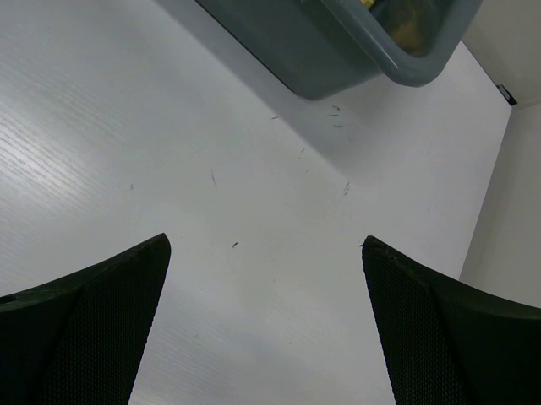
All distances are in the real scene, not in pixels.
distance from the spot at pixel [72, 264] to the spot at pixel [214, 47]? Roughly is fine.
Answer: 24 centimeters.
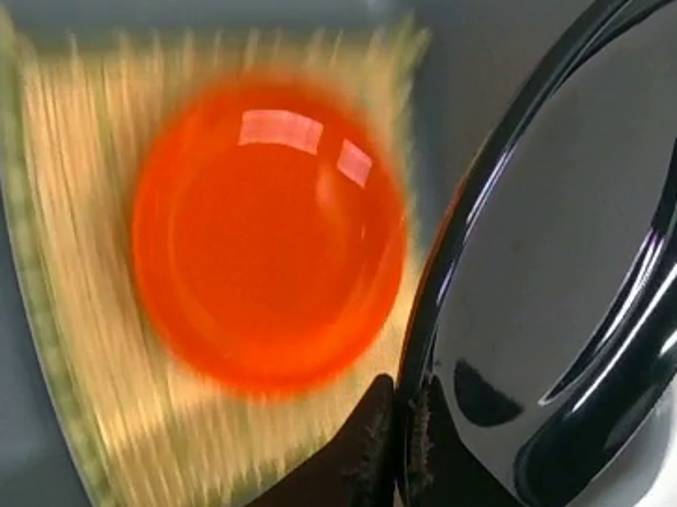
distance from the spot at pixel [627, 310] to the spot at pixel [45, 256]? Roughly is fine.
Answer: 22 centimeters.
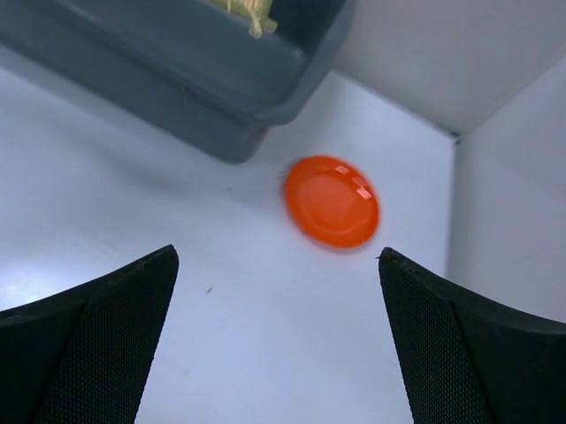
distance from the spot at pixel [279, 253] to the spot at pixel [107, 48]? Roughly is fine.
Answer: 31 centimeters.
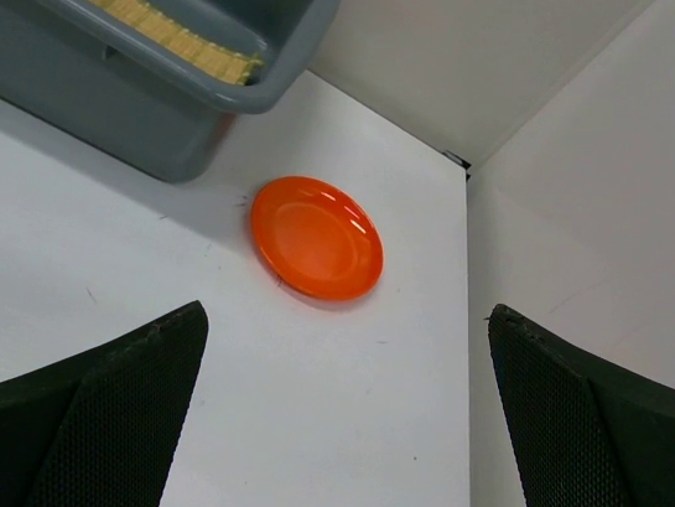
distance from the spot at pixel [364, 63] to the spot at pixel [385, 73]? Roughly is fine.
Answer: 3 centimeters.
